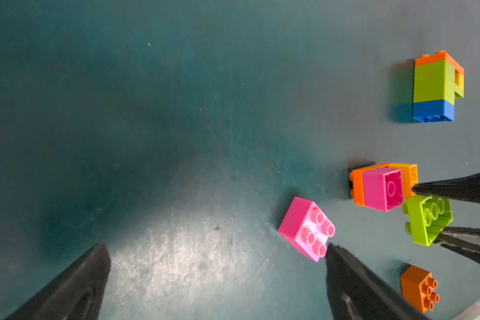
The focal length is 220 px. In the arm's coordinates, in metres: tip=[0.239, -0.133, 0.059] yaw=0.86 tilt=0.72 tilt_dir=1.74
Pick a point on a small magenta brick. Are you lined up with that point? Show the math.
Small magenta brick: at (306, 228)
Where the gripper would land if lowered straight down: (181, 225)
Offset right in the picture ≈ 0.091 m
Offset up in the picture ≈ -0.012 m
Picture right, in the arm's axes = (cos(yaw), sin(yaw)) = (cos(0.86), sin(0.86)) = (0.652, 0.758)
Picture up, in the arm's axes = (-sin(yaw), cos(yaw)) = (-0.758, 0.652)
Move = offset right × picture right + offset up × picture up = 0.091 × (0.652, 0.758) + (-0.012) × (-0.758, 0.652) = (0.068, 0.061) m
Goal = tip + move = (0.239, -0.133) + (0.068, 0.061) = (0.307, -0.072) m
Distance to move = √(0.068² + 0.061²) = 0.091 m
Lined up (within 0.02 m)? 0.091 ≥ 0.02, so no
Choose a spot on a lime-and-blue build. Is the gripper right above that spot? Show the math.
Lime-and-blue build: at (439, 74)
Where the gripper would land if lowered straight down: (181, 225)
Offset right in the picture ≈ 0.318 m
Offset up in the picture ≈ 0.127 m
Picture right, in the arm's axes = (cos(yaw), sin(yaw)) = (cos(0.86), sin(0.86)) = (0.652, 0.758)
Picture up, in the arm's axes = (-sin(yaw), cos(yaw)) = (-0.758, 0.652)
Move = offset right × picture right + offset up × picture up = 0.318 × (0.652, 0.758) + 0.127 × (-0.758, 0.652) = (0.111, 0.324) m
Goal = tip + move = (0.239, -0.133) + (0.111, 0.324) = (0.350, 0.191) m
Distance to move = √(0.111² + 0.324²) = 0.342 m
Lined up (within 0.02 m)? 0.342 ≥ 0.02, so no
